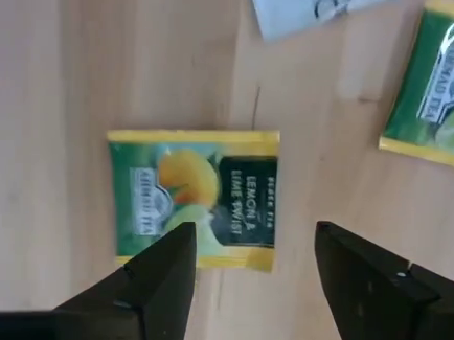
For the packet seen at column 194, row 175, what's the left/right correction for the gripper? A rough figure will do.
That's 3 centimetres left.
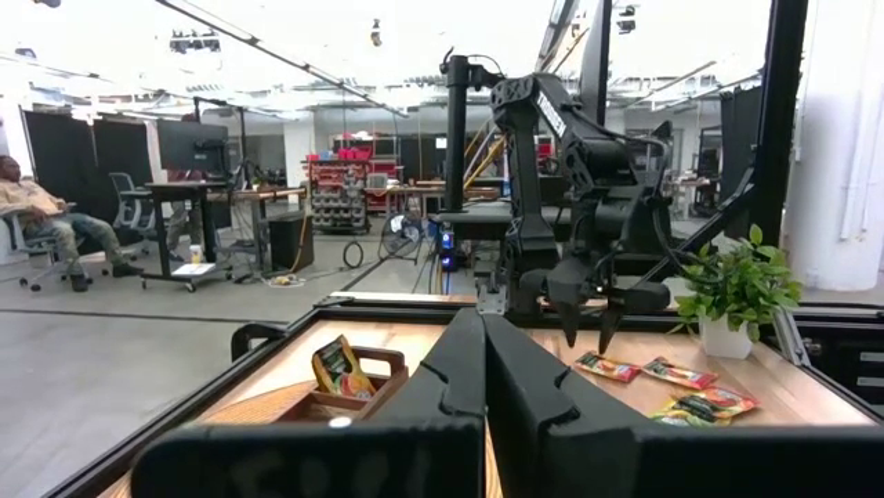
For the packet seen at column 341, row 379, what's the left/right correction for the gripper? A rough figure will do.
That's 13 centimetres left.
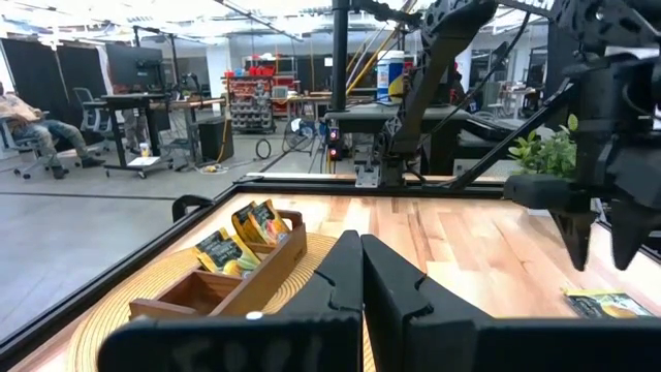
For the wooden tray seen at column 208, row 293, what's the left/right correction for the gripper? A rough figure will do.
That's 16 centimetres left.
